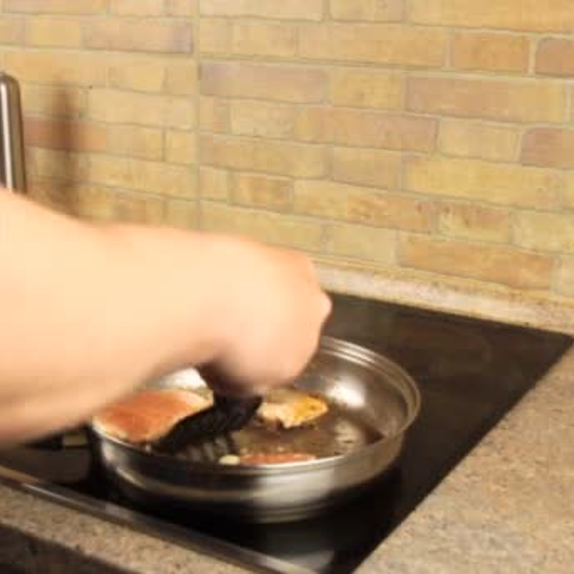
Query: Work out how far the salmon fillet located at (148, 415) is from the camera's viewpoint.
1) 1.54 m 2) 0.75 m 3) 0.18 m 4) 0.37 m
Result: 1)
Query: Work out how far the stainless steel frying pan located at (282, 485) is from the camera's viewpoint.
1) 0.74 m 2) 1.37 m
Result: 2)
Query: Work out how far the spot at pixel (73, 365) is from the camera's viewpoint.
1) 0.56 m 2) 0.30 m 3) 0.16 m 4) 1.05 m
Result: 4)
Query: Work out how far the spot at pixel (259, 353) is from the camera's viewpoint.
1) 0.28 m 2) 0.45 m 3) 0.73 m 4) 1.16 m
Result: 4)
